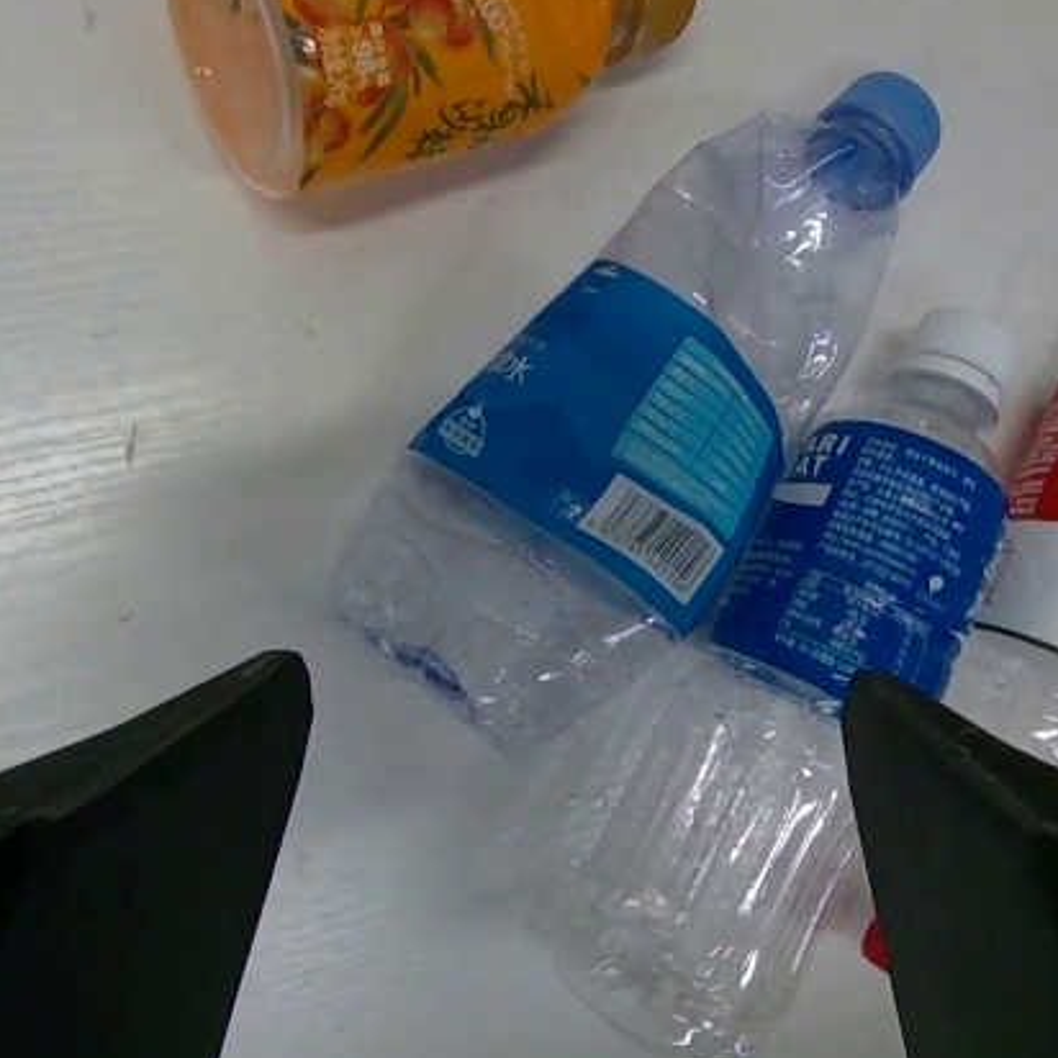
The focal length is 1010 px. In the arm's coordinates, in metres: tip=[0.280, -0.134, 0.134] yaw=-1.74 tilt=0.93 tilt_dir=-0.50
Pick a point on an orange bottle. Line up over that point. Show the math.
Orange bottle: pixel (345, 60)
Spot straight below the gripper: (459, 643)
Offset right in the image ≈ -0.025 m
Offset up in the image ≈ 0.110 m
Image right, in the arm's axes = (cos(yaw), sin(yaw)) = (cos(-1.74), sin(-1.74)) = (-0.168, -0.986)
Image up, in the arm's axes = (-sin(yaw), cos(yaw)) = (0.986, -0.168)
Move = offset right × image right + offset up × image up = -0.025 × (-0.168, -0.986) + 0.110 × (0.986, -0.168) = (0.113, 0.006) m
Target = tip + move = (0.280, -0.134) + (0.113, 0.006) = (0.393, -0.128) m
Distance to move = √(0.113² + 0.006²) = 0.113 m
Lined up before moving (within 0.02 m)? 0.113 ≥ 0.02, so no
